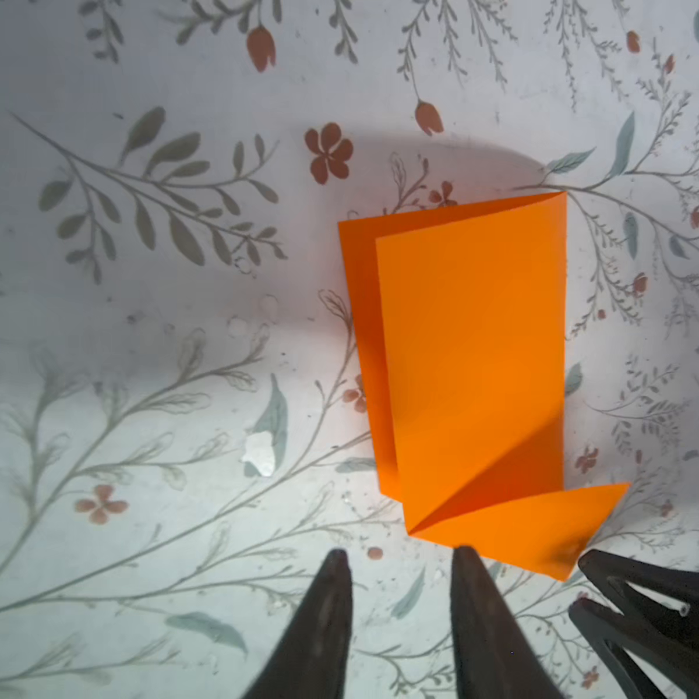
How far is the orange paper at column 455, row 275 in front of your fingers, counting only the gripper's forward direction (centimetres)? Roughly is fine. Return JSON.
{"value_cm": 6}
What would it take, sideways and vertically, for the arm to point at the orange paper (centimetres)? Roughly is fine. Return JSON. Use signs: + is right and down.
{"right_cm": 2, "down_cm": -5}
